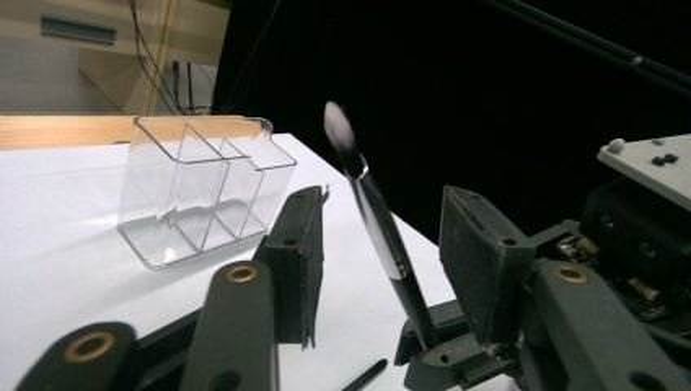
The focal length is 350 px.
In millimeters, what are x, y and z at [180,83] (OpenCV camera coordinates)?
(-773, -522, 1654)

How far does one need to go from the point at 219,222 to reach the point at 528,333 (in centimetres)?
26.6

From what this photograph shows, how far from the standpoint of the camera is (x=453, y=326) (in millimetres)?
141

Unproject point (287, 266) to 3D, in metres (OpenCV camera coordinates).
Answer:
(-0.012, 0.015, 0.074)

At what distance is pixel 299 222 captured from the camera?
83 mm

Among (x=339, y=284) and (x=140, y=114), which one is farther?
(x=140, y=114)

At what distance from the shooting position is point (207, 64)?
1.622m

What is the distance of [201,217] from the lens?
0.903 feet

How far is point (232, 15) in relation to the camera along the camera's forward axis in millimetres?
1347

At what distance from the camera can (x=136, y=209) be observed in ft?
0.874

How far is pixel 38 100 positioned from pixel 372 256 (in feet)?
5.563

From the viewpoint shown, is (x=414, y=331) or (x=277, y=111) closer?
(x=414, y=331)

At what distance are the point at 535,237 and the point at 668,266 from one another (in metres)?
0.055

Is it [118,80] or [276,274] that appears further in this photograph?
[118,80]

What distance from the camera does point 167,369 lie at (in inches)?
2.45

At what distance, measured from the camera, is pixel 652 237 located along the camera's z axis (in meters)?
0.143

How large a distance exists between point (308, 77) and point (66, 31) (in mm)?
816
